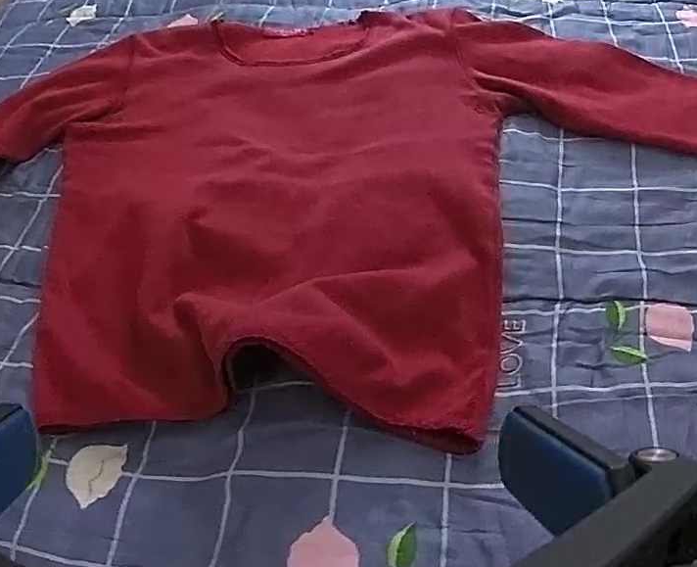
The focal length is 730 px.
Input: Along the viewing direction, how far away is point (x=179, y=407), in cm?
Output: Point (x=179, y=407) sits about 48.2 cm away.
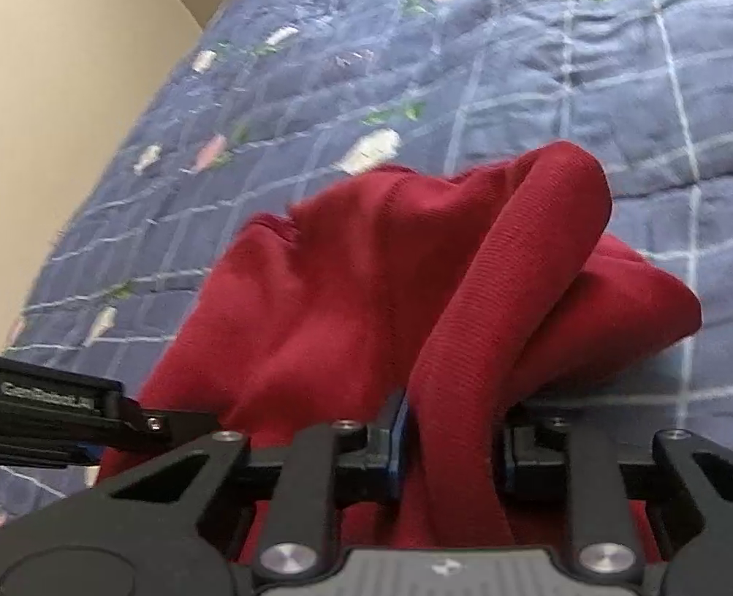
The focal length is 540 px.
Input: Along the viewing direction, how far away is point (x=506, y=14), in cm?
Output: Point (x=506, y=14) sits about 38.5 cm away.
